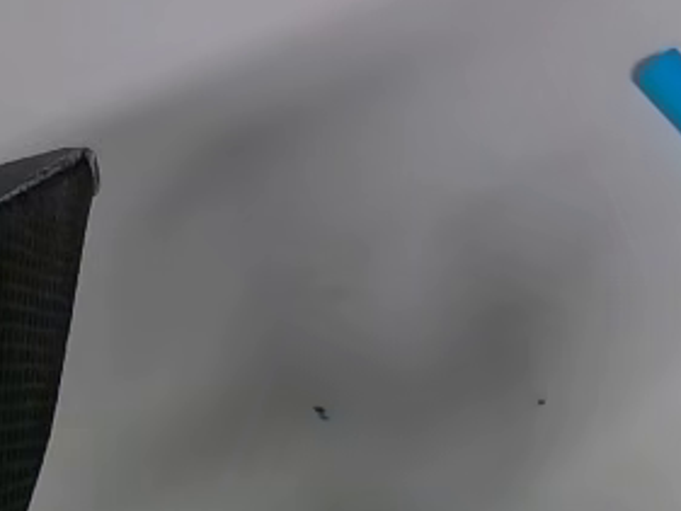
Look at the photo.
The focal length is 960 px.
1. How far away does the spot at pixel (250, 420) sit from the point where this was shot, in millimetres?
174 millimetres
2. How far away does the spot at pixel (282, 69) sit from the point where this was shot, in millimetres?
217 millimetres
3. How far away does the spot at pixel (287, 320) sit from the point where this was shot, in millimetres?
187 millimetres
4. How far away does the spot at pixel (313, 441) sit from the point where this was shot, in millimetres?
176 millimetres
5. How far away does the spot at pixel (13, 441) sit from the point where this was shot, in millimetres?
79 millimetres
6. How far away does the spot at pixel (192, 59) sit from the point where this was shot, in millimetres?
213 millimetres
